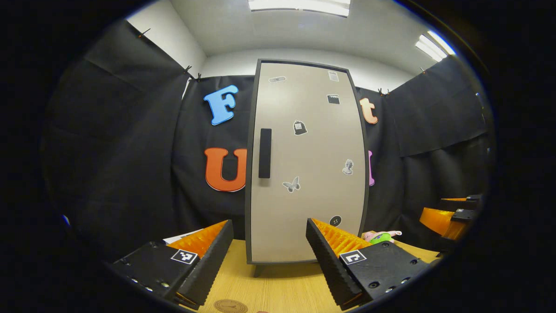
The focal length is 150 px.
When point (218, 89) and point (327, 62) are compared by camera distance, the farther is point (327, 62).
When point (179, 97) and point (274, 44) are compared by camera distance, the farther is point (274, 44).
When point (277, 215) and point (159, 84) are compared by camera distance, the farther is point (159, 84).
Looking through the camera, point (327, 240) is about 0.103 metres away.
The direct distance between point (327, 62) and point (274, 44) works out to 0.782 metres.
